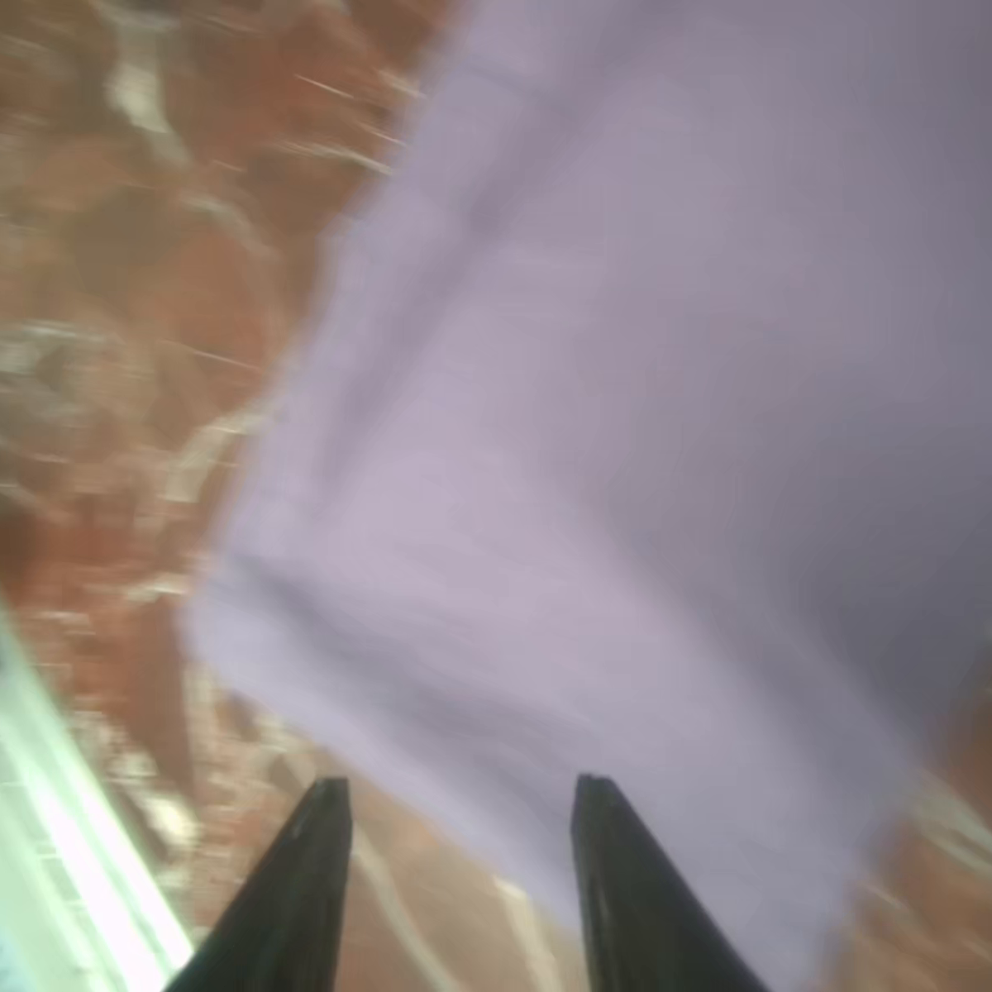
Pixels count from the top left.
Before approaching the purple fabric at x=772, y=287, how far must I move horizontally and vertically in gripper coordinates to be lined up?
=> 10.2 centimeters right; 6.2 centimeters up
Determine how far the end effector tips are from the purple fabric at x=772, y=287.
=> 17.9 centimeters
